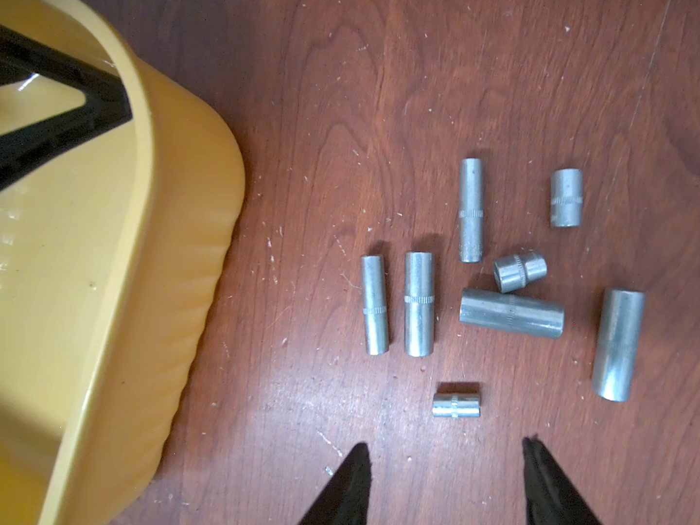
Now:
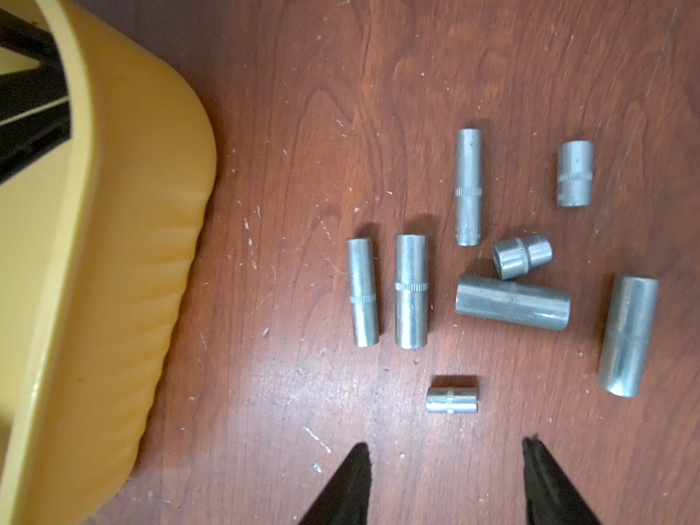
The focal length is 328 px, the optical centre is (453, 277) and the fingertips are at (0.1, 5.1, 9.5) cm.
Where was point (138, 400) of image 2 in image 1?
[166, 405]
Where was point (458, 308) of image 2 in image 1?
[462, 319]
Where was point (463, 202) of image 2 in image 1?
[466, 223]
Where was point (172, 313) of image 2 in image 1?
[200, 324]
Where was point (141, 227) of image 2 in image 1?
[180, 247]
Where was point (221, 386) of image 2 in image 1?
[241, 393]
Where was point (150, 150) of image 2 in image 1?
[193, 182]
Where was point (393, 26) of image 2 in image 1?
[403, 68]
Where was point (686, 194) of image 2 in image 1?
[668, 215]
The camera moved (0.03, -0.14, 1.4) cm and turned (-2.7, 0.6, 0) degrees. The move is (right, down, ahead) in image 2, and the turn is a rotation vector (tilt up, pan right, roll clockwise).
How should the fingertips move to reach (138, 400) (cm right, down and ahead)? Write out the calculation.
Same point in image 1: (166, 405)
Lens distortion: small
With the camera's turn undone = (166, 405) rotated by (2.7, -0.6, 0) degrees = (165, 389)
Shift in x = 165 - 138 = 27 px
Pixels from centre = 165 - 453 = -288 px
Depth = (focal length * move right - pixels from centre * move ahead) / shift = (328 * 0.03 - (-288) * 1.4) / 27 = (9.84 - (-403.2)) / 27 = 413.04 / 27 = 15.3 cm
Right of the camera: about -14.7 cm
Down from the camera: about 5.4 cm
From the fingertips = (right, down, depth) - fingertips = (-14.7, 5.4, 15.3) - (0.1, 5.1, 9.5) = (-14.8, 0.3, 5.8) cm
Would the fingertips close on that exact spot? no
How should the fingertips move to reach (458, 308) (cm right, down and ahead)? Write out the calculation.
Same point in image 1: (462, 319)
Lens distortion: small
With the camera's turn undone = (462, 319) rotated by (2.7, -0.6, 0) degrees = (459, 303)
Shift in y = 303 - 308 = -5 px, too small to triangulate
Depth by eye: about 13.9 cm
Right of the camera = (x - centre x) * depth / focal length = (458 - 453) * 13.9 / 328 = 0.2 cm
Down from the camera = (y - centre y) * depth / focal length = (308 - 277) * 13.9 / 328 = 1.3 cm
From the fingertips = (right, down, depth) - fingertips = (0.2, 1.3, 13.9) - (0.1, 5.1, 9.5) = (0.1, -3.8, 4.4) cm
Would the fingertips close on that exact spot? no
